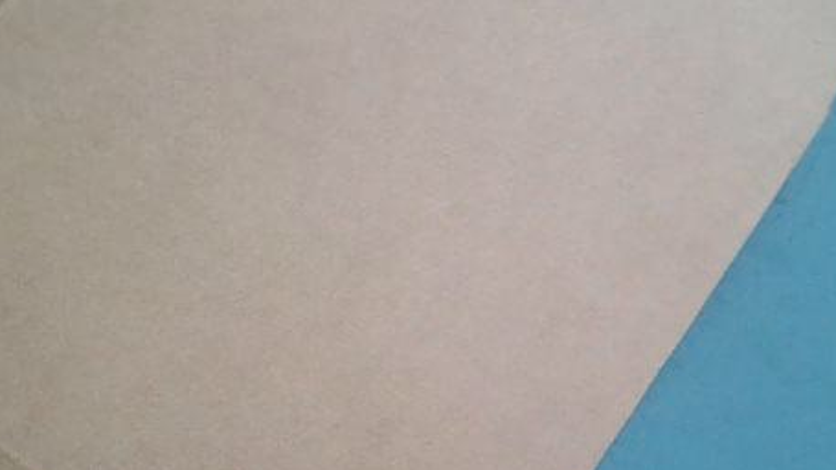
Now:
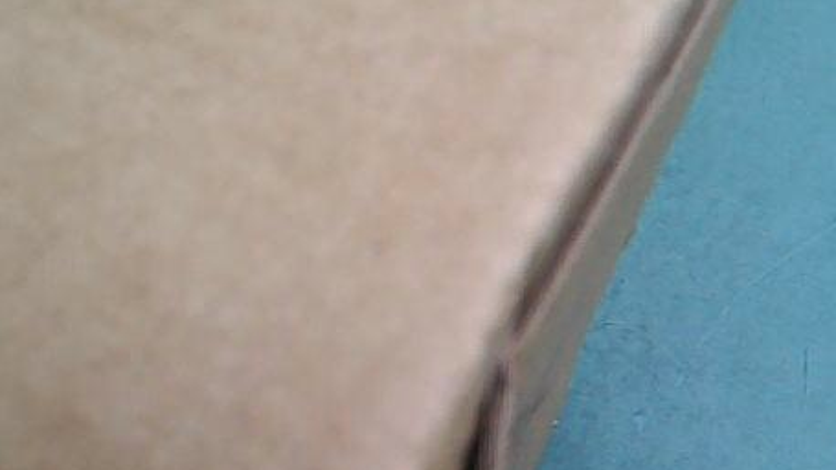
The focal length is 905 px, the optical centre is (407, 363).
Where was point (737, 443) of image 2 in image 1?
[382, 52]
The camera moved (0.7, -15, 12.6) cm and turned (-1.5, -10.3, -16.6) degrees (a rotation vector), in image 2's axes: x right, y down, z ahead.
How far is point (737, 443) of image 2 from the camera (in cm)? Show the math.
Match in image 1: (382, 52)
Lens distortion: small
Without the rotation = (382, 52) rotated by (1.5, 10.3, 16.6) degrees = (641, 49)
Parallax in y = 49 - 443 = -394 px
Pixels from centre = 49 - 363 = -314 px
Depth = (focal length × move down - pixels from centre × move ahead) / parallax = (905 × (-15) - (-314) × 12.6) / (-394) = (-13575 - (-3956.4)) / (-394) = -9618.6 / (-394) = 24.4 cm
